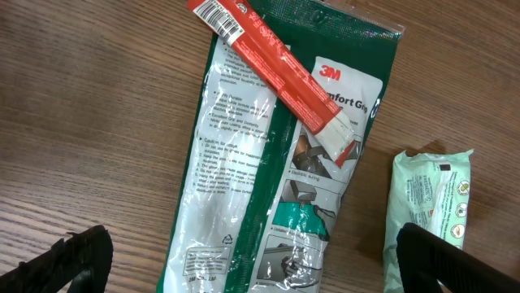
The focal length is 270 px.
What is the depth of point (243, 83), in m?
0.184
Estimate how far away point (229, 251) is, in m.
0.203
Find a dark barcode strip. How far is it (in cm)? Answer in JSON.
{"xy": [212, 12], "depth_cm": 16.9}
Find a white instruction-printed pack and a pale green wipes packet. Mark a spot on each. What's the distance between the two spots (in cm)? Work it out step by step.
White instruction-printed pack: at (266, 182), depth ≈ 20.0 cm
Pale green wipes packet: at (428, 198), depth ≈ 20.7 cm
Offset in the image plane ≈ 12.9 cm
Depth offset = 20.7 - 20.0 = 0.7 cm
Straight-line distance = sqrt(offset in the image plane^2 + depth offset^2) = sqrt(12.9^2 + 0.7^2) = 12.9 cm
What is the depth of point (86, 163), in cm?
18.7
